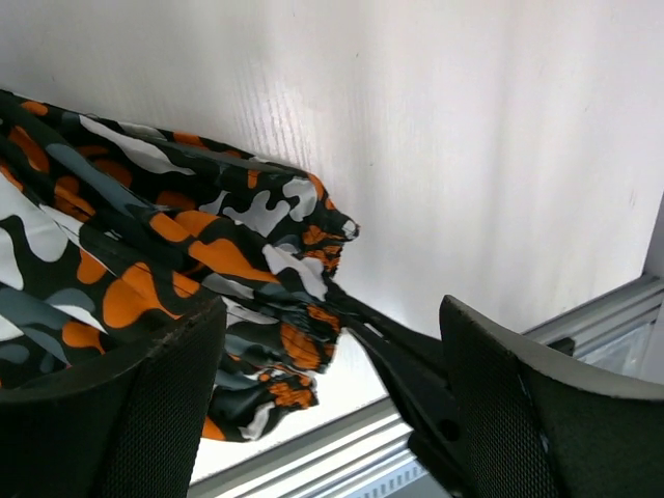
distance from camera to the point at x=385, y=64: 27.8 cm.
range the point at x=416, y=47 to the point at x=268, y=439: 34.9 cm.
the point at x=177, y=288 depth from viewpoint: 19.3 cm.
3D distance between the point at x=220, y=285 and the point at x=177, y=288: 2.0 cm.
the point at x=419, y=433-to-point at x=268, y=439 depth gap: 17.6 cm.
